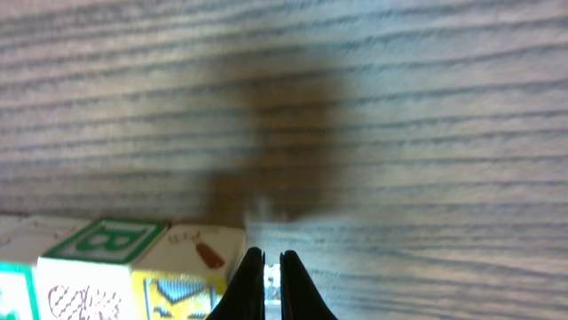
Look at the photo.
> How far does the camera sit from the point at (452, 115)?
9.9 cm.
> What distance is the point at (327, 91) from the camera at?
10.0 cm.
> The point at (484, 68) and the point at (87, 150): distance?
14.6 cm.
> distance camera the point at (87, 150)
11.1 cm.
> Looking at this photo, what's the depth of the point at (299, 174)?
10.7 cm.
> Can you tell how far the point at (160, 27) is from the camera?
9.8 cm.
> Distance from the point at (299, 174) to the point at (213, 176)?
3.3 cm.
